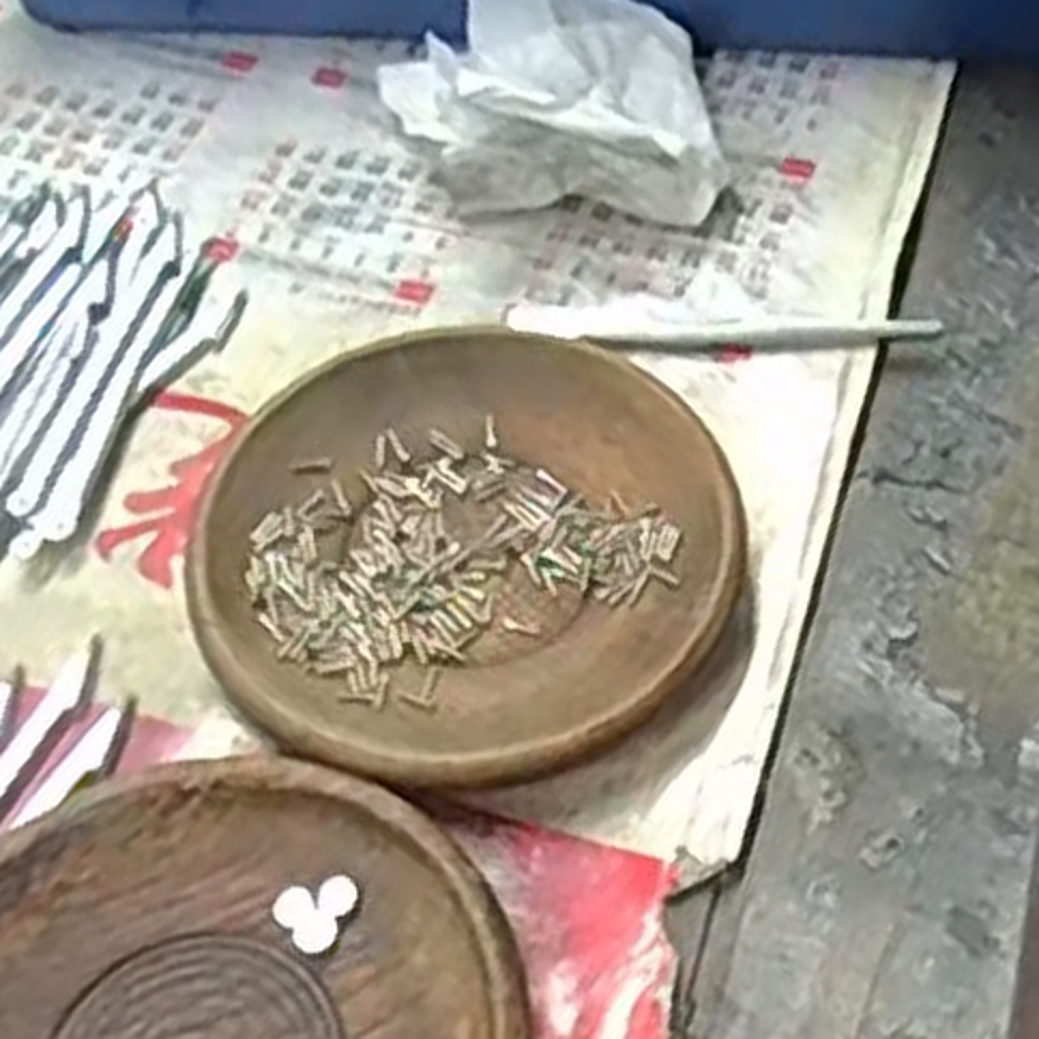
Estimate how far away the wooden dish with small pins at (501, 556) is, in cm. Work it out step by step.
Edge pixels: (183, 560), (745, 556)
Physical size ≈ 12.1 cm
Size in the image = sqrt((745 - 183)^2 + (560 - 556)^2) = 562 px
Focal length ≈ 1630 px
Distance = focal length * physical size / size in the image = 1630 * 12.1 / 562 = 35.1 cm
